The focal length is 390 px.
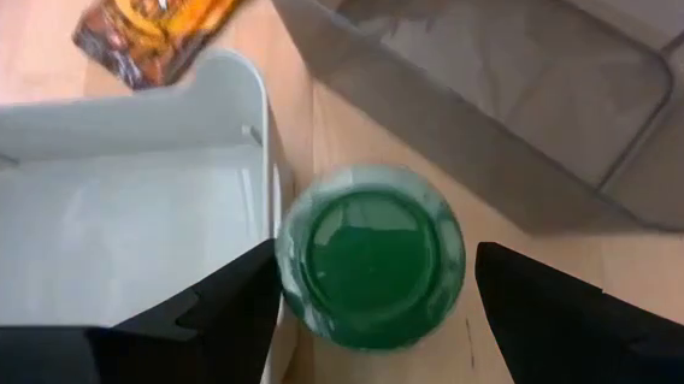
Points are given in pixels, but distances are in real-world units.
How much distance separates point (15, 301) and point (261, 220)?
140mm

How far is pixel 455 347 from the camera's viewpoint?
18.5cm

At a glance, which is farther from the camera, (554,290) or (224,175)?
(224,175)

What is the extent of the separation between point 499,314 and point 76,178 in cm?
22.8

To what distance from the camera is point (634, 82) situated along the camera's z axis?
21.0 centimetres

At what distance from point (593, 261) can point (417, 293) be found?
0.475 feet

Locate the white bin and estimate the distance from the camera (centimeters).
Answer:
[102,230], 20.9 centimeters

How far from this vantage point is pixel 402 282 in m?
0.090

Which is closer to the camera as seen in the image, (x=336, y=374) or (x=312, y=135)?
(x=336, y=374)

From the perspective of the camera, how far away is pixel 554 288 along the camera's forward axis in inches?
3.00

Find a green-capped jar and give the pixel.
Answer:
(370, 257)

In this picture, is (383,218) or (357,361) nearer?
(383,218)

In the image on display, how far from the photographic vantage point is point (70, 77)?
0.236m

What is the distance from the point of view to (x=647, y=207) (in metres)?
0.193

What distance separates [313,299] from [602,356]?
5.8cm

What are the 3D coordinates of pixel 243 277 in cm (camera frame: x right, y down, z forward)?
(-2.0, 1.8, 7.9)

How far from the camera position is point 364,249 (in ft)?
0.302

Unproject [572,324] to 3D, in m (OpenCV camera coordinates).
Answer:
(0.040, 0.023, 0.068)

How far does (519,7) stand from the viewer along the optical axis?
0.225 metres
